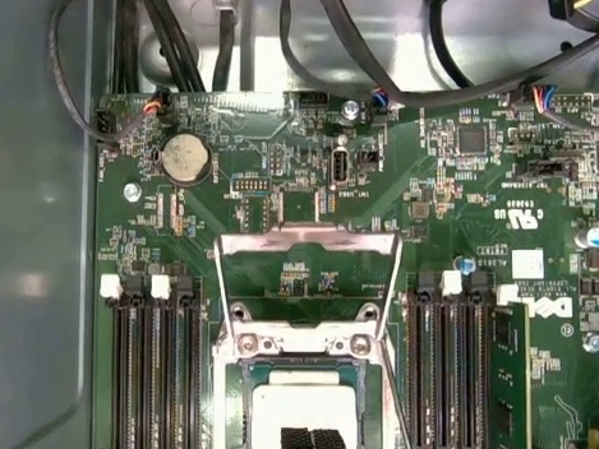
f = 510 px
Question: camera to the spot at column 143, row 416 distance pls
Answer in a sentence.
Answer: The camera is 207 millimetres from the spot at column 143, row 416.

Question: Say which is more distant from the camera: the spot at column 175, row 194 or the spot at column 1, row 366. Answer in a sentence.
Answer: The spot at column 175, row 194 is more distant.

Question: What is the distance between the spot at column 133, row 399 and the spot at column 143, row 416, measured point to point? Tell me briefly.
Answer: Roughly 8 millimetres.

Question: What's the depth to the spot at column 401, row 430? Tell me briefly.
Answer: Around 208 millimetres.

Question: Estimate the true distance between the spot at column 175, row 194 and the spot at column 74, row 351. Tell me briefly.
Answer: Somewhere around 77 millimetres.

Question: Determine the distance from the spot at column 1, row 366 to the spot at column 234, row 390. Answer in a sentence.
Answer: It's about 92 millimetres.

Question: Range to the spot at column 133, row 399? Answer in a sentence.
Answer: I'd estimate 208 millimetres.

